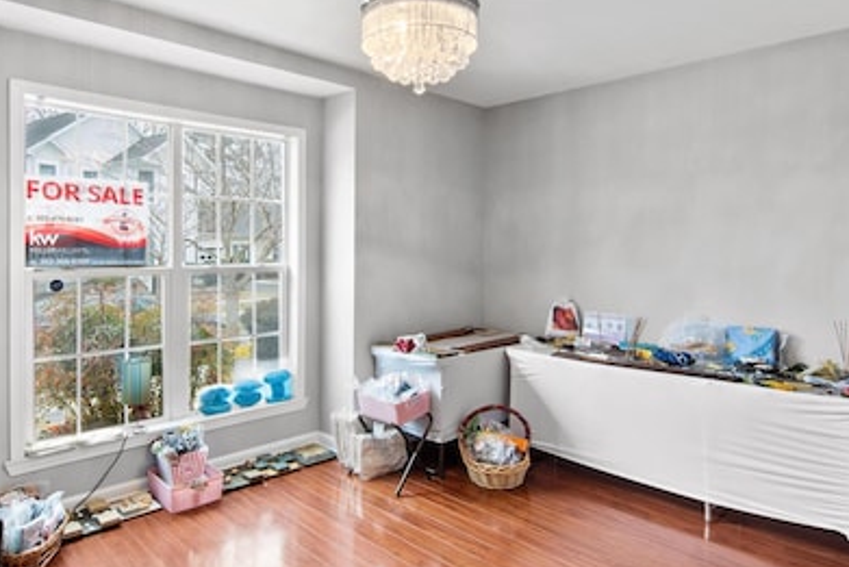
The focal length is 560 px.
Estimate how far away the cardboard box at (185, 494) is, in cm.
303.3
